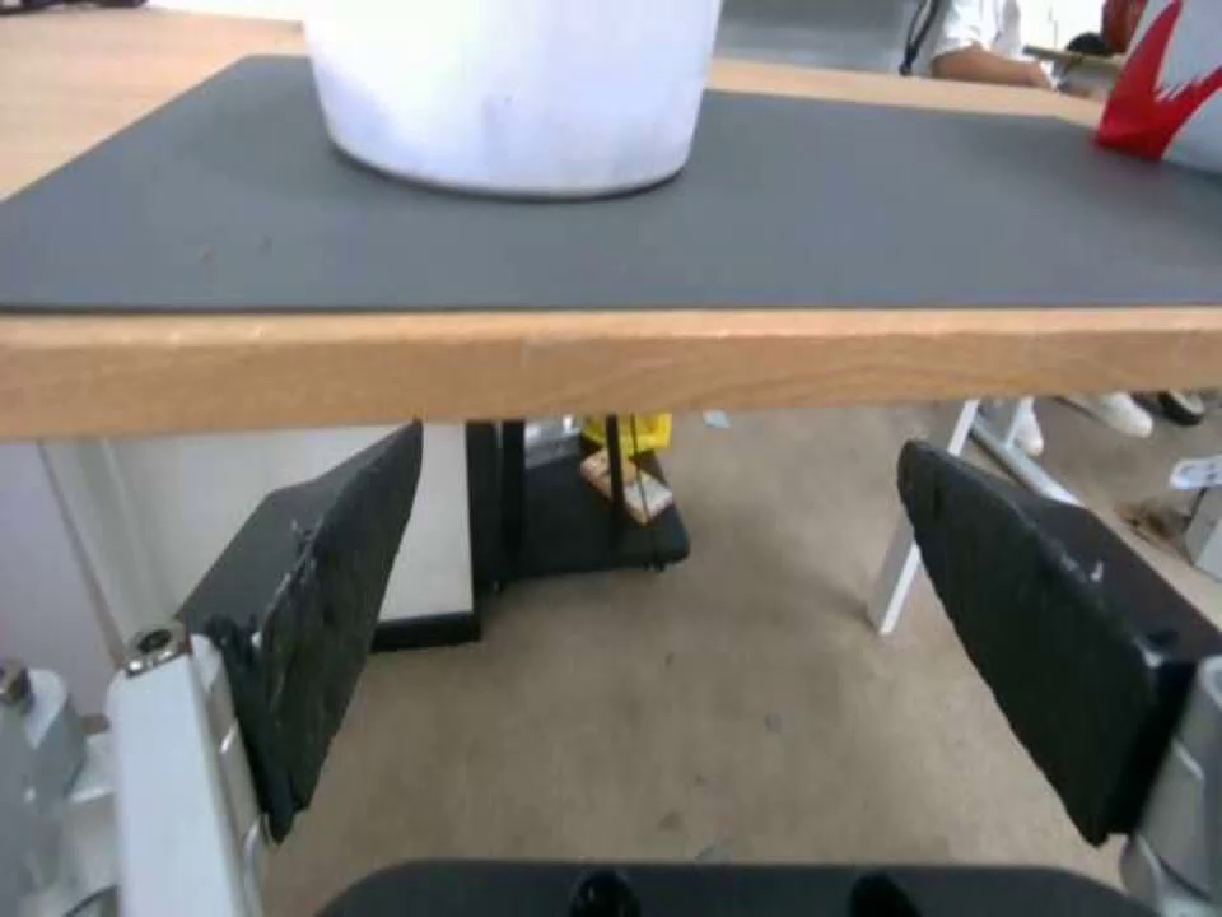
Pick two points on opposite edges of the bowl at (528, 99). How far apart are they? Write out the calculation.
Real size ≈ 18.8 cm
Edge pixels: (320, 99), (702, 99)
Size in the image = 702 - 320 = 382 px
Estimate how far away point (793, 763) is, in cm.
101.1
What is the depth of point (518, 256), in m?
0.232
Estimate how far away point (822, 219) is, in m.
0.313
